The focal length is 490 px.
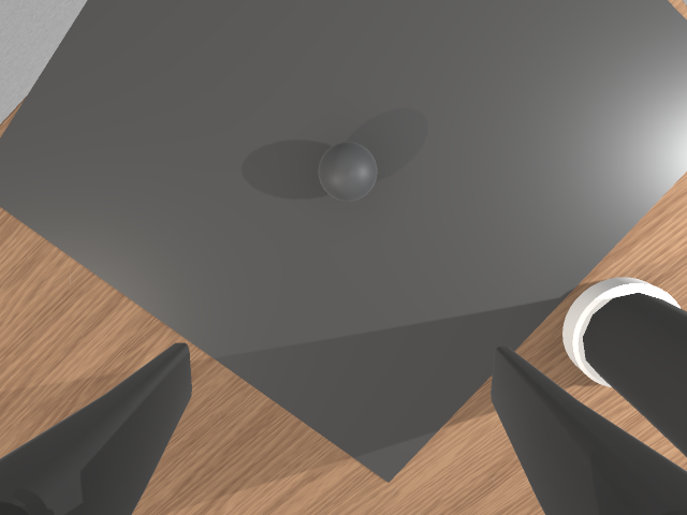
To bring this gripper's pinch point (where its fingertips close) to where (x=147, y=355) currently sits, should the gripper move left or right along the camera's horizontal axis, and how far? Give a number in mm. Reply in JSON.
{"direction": "left", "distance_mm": 165}

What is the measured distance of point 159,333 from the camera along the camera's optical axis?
40.8 cm

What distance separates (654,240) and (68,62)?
47.0 cm

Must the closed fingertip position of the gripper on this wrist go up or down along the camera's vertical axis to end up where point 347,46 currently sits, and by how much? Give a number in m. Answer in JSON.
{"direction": "up", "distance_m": 0.182}

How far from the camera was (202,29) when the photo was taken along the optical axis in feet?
1.158

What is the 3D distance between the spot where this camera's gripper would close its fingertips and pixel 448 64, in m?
0.302

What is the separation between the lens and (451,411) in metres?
0.425

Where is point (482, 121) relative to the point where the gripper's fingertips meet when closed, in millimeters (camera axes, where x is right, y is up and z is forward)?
(105, 131, 246)

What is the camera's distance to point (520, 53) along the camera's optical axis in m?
0.358

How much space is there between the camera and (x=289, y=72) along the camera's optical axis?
0.360 m

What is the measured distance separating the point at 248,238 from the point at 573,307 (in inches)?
10.64

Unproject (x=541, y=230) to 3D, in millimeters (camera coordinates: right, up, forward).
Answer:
(157, 22, 388)

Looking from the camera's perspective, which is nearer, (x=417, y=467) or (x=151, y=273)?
(x=151, y=273)

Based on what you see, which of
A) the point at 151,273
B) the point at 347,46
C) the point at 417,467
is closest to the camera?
the point at 347,46

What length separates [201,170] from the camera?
37.6 centimetres

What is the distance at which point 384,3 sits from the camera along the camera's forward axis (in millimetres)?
350

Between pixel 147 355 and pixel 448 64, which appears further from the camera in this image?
pixel 147 355

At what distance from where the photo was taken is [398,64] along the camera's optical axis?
35.9cm

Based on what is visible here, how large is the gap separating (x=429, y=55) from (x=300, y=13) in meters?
0.099

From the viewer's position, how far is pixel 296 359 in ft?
1.355

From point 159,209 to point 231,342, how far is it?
4.83 inches

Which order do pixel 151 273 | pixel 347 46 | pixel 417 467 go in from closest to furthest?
1. pixel 347 46
2. pixel 151 273
3. pixel 417 467

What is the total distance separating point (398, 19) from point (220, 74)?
136mm

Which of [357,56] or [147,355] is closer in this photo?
[357,56]

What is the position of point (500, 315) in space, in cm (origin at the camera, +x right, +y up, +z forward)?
(13.0, -4.8, 40.5)

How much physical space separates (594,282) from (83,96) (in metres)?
0.424

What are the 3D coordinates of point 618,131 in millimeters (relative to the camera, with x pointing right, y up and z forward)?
(209, 96, 371)
